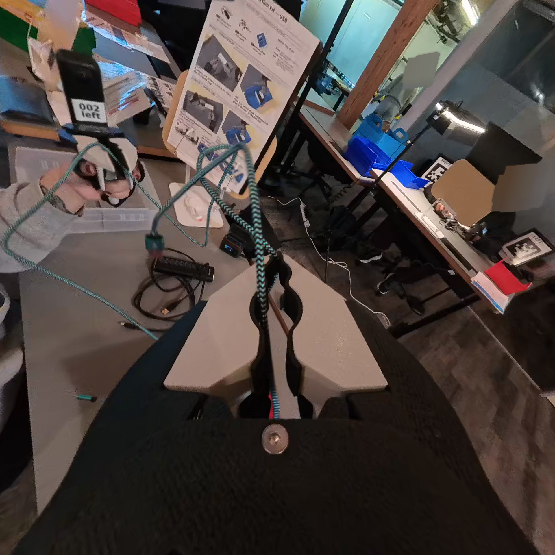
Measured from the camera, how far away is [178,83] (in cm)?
67.3

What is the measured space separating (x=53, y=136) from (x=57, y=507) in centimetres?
106.4

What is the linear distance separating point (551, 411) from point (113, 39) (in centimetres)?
514.7

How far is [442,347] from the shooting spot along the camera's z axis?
241.2 cm

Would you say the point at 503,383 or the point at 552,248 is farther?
the point at 503,383

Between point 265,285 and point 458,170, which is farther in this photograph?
point 458,170

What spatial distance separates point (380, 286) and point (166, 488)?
8.037 ft

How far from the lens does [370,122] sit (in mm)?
2006

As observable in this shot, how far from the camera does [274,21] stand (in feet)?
1.85

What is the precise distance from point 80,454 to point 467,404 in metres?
2.90

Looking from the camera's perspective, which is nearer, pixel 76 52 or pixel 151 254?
pixel 76 52

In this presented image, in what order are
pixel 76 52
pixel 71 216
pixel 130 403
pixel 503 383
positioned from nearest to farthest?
pixel 130 403
pixel 76 52
pixel 71 216
pixel 503 383

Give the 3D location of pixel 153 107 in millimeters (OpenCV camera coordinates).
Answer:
(-498, -679, 933)

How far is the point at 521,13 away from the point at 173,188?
13.997 feet

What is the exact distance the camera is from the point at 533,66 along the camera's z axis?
2558 millimetres

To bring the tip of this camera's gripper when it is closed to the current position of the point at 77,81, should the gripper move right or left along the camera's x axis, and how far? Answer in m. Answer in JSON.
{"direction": "left", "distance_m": 0.270}

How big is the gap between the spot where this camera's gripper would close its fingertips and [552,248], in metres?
2.67

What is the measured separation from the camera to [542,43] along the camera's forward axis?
248.1 cm

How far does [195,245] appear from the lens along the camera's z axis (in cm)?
78.8

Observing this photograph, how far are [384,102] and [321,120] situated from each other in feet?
4.14

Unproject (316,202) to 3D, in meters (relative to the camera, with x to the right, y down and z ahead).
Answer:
(0.479, -0.913, 2.845)

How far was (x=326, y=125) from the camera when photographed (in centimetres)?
226.8

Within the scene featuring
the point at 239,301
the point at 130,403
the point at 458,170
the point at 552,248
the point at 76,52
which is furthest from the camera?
the point at 552,248

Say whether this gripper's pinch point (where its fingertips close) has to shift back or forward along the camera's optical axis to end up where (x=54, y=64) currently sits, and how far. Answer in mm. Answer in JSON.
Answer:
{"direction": "forward", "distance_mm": 458}

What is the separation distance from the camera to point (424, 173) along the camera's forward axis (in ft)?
7.37

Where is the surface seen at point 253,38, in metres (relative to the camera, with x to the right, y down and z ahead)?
(-0.060, -0.607, 0.590)

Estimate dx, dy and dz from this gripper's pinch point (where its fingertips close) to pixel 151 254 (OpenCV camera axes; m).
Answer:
(-0.375, -0.055, 0.539)
